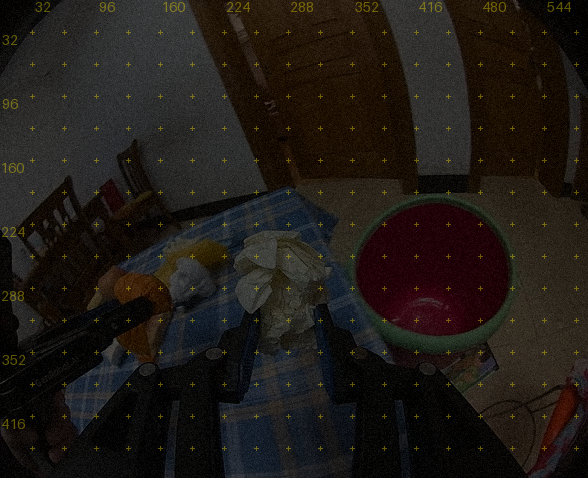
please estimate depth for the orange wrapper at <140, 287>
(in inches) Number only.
5.9
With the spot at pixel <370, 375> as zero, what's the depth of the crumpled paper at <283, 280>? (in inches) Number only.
2.0
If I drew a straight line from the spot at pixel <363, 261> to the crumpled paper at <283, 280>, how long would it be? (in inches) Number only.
9.6
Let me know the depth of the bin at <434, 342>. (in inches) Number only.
6.9
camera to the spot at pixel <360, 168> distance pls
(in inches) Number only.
58.5
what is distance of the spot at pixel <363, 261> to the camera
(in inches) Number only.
13.0
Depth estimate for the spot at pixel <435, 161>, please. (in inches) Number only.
41.2
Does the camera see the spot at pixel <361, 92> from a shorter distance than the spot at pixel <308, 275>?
No
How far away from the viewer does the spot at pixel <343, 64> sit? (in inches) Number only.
39.3
